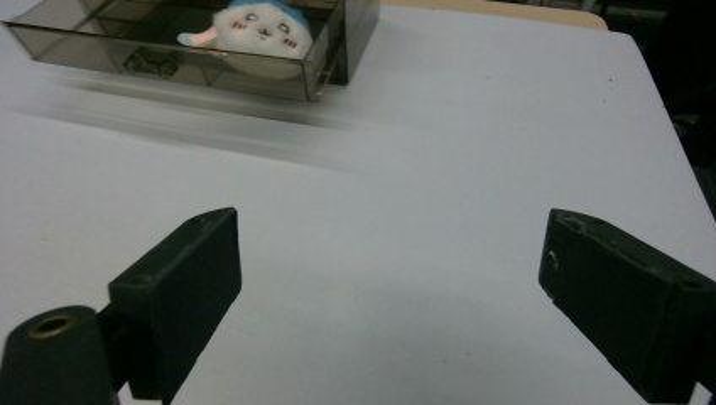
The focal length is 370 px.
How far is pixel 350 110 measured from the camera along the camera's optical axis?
0.286m

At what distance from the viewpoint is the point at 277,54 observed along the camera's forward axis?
232 millimetres

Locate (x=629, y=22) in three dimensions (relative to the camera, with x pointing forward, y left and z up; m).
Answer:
(1.455, -1.085, 0.717)

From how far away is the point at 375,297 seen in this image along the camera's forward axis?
18.7cm

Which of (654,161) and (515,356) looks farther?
(654,161)

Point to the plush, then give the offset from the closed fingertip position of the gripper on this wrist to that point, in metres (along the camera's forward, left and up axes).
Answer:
(259, 32), offset (0.117, 0.070, 0.113)

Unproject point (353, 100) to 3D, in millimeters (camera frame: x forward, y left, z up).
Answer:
(295, 3, 82)

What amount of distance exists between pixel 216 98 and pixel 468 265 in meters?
0.233

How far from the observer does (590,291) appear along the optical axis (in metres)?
0.079

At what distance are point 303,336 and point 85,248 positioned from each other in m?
0.138

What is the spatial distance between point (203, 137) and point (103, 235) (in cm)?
9.4

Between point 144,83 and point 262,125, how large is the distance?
12.6 cm

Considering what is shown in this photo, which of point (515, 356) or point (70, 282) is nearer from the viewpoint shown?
point (515, 356)

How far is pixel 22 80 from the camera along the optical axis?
0.318 m

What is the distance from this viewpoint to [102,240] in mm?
210

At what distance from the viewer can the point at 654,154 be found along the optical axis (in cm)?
25.3

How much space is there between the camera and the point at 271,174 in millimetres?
243

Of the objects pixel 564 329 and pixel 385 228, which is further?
pixel 385 228
